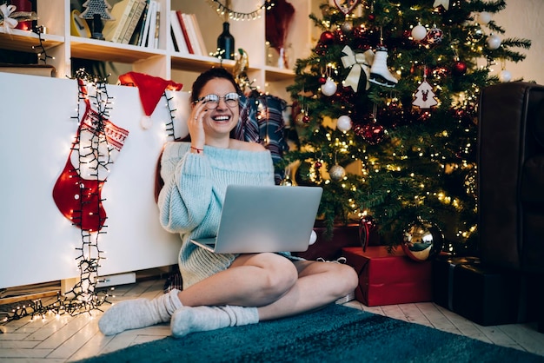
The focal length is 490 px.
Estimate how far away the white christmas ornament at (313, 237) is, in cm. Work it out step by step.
Endpoints: (313, 229), (309, 246)
Real size ~ 6.2 cm
Size in pixels = sqrt((313 - 309)**2 + (246 - 229)**2) = 17 px
Distance from the camera = focal length * real size / size in pixels = 490 * 6.2 / 17 = 178.7 cm
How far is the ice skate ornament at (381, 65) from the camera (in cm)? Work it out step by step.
Endpoints: (379, 46), (394, 87)
Real size ~ 18.0 cm
Size in pixels = sqrt((394 - 379)**2 + (87 - 46)**2) = 44 px
Distance from the camera = focal length * real size / size in pixels = 490 * 18.0 / 44 = 200.5 cm
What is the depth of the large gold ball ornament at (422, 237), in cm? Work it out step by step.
Endpoints: (422, 219), (422, 261)
Real size ~ 15.8 cm
Size in pixels = 261 - 219 = 42 px
Distance from the camera = focal length * real size / size in pixels = 490 * 15.8 / 42 = 184.3 cm
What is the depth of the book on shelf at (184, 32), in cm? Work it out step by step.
Endpoints: (178, 11), (191, 54)
Real size ~ 23.3 cm
Size in pixels = sqrt((191 - 178)**2 + (54 - 11)**2) = 45 px
Distance from the camera = focal length * real size / size in pixels = 490 * 23.3 / 45 = 253.7 cm
